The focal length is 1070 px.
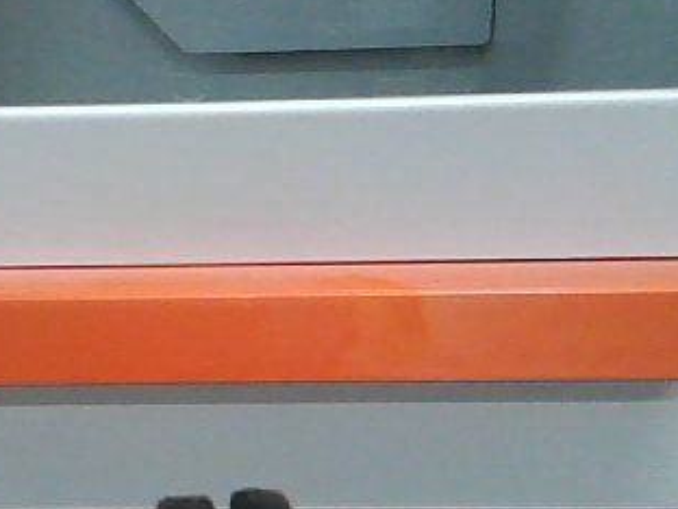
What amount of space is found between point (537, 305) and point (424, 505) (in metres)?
0.061

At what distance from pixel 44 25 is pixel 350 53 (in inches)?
10.62

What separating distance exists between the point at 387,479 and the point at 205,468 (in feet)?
0.143

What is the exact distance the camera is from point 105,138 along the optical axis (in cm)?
23.7

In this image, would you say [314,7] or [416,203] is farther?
[314,7]

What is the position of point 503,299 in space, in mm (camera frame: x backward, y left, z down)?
(-229, -34, 9)

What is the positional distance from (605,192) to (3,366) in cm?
13.7

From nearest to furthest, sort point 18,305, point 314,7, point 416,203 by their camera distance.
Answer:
point 18,305
point 416,203
point 314,7

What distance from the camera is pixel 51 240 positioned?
0.241m

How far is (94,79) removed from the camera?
94.4cm

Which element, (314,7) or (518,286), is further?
(314,7)

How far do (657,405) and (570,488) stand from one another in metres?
0.028

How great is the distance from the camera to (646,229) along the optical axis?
0.248 m

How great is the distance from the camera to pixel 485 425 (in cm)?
25.4

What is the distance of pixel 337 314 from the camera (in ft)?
0.749

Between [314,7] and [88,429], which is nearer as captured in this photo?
[88,429]

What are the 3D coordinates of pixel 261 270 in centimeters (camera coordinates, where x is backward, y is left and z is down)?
(-24.3, 1.7, 0.4)

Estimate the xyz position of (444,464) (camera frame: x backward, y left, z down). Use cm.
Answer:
(-25.6, -2.5, 5.0)

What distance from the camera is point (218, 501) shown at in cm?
25.3

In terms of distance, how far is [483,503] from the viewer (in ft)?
0.851

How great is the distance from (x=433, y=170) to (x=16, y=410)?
0.111 metres

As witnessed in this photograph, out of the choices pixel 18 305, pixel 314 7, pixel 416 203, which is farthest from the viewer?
pixel 314 7

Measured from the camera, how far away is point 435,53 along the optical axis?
95.7 centimetres
